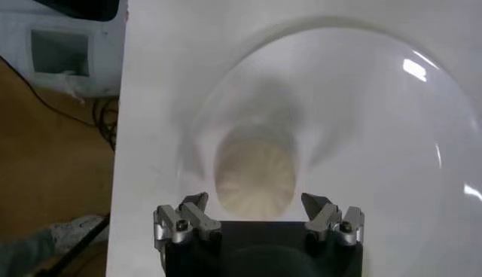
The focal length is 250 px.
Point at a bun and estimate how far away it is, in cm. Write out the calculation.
Location: (254, 172)
Opposite edges: (215, 177), (294, 177)
Size in the image = 294 - 215 = 79 px
Actual size ~ 8.1 cm
Distance = focal length * actual size / size in the image = 250 * 8.1 / 79 = 25.6 cm
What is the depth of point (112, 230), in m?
0.26
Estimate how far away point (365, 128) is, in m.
0.26
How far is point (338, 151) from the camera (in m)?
0.26
